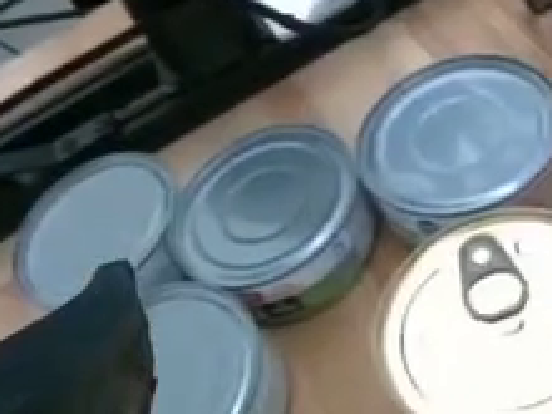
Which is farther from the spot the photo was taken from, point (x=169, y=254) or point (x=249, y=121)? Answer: Point (x=249, y=121), it's more distant.
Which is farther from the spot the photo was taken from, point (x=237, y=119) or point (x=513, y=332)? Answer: Point (x=237, y=119), it's more distant.
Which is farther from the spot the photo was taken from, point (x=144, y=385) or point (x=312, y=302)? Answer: Point (x=312, y=302), it's more distant.
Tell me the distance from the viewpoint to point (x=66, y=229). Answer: 383 mm, roughly.
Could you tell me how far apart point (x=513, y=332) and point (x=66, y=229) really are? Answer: The distance is about 217 mm.
